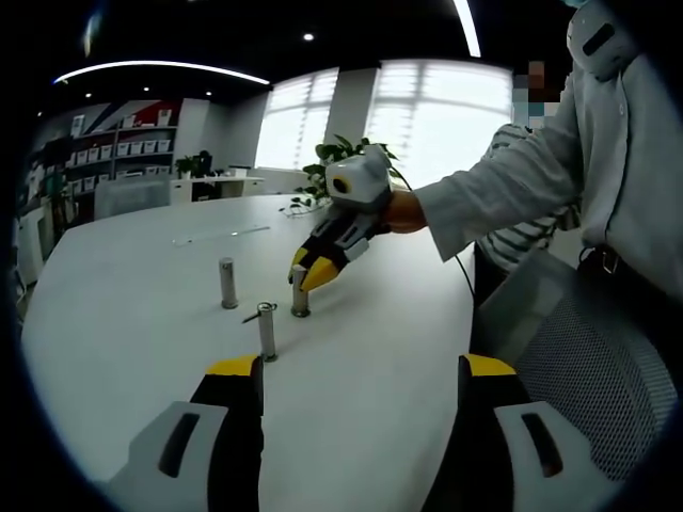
Input: Distance from camera to the spot at pixel 365,75 minus distance to the spot at pixel 253,266: what is it?
Output: approx. 6 feet
Input: Distance between the spot at pixel 469,156 and the spot at pixel 253,145 please
Output: approx. 13 feet
Input: Please determine how far apart the spot at pixel 435,445 and the spot at pixel 272,90 are.
Output: approx. 17 feet
Input: So how far away from us is the spot at pixel 272,90 in this picture?
Output: approx. 11 feet
